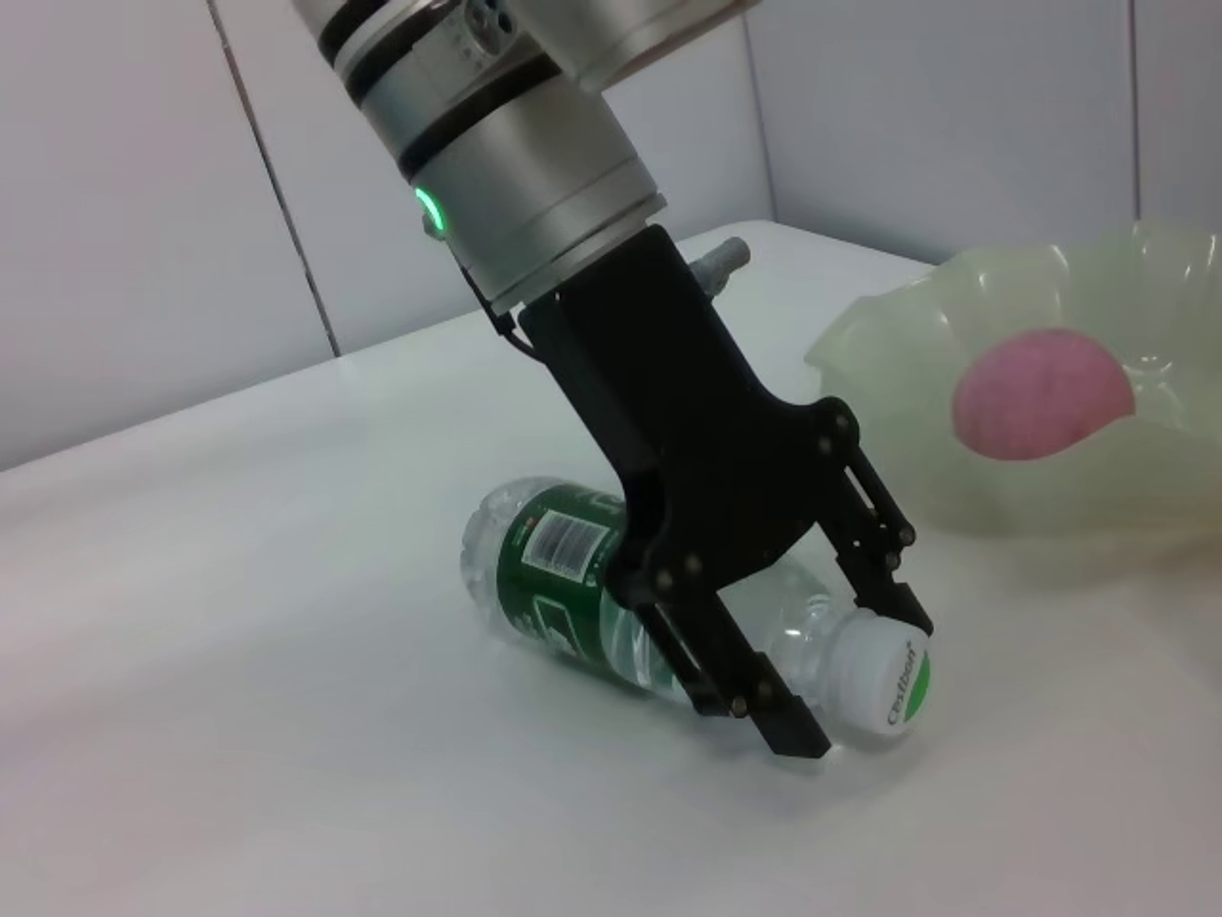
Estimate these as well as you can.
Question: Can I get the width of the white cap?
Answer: 2.8 cm.

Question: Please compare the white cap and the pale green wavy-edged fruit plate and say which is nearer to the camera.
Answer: The white cap.

